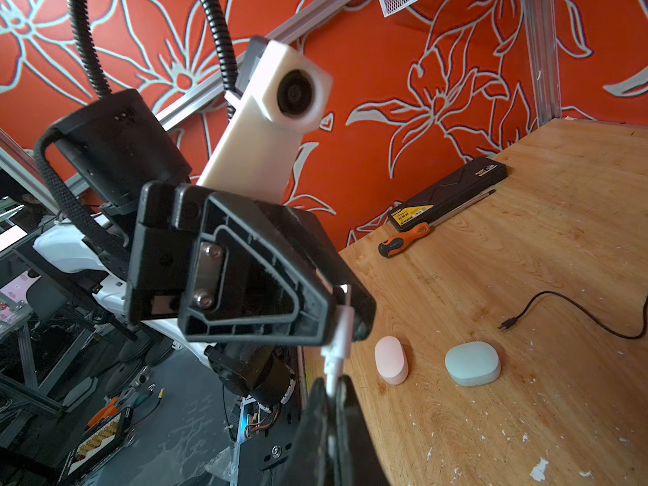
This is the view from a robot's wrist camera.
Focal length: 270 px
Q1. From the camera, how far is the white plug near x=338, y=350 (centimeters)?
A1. 9.4

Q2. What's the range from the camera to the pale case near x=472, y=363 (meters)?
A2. 0.318

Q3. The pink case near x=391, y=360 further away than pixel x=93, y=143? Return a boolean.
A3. true

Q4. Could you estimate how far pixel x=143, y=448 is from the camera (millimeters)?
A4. 531

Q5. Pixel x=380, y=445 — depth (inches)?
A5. 13.0

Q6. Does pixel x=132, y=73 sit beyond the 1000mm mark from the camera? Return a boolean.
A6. false

